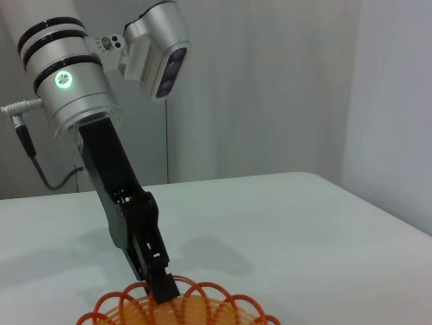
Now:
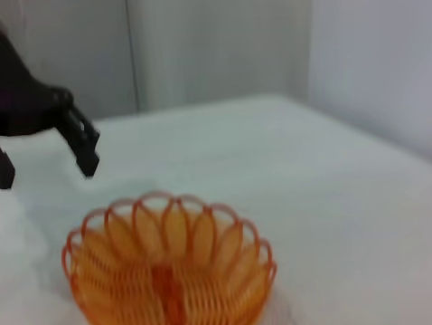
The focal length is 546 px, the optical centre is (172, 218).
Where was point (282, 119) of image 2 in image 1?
[315, 197]
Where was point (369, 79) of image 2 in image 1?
[408, 162]
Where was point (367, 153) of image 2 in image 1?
[405, 240]
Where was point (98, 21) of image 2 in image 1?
[137, 86]
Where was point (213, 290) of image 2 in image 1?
out of view
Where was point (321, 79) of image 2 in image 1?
[357, 158]
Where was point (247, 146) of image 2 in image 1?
[277, 224]
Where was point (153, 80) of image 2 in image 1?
[186, 144]
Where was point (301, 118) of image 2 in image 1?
[335, 197]
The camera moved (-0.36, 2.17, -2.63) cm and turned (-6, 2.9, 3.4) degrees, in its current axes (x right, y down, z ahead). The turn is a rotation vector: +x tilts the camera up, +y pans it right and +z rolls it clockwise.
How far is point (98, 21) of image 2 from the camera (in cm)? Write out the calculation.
Same point in image 1: (137, 86)
Lens distortion: small
Without the rotation = (137, 86) rotated by (6, -2.9, -3.4) degrees = (98, 26)
Parallax in y = 26 - 21 = 5 px, too small to triangulate
Depth by eye ~ 203.0 cm
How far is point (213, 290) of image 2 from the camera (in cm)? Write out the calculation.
Same point in image 1: out of view, so can't triangulate
Depth by eye ~ 38.7 cm
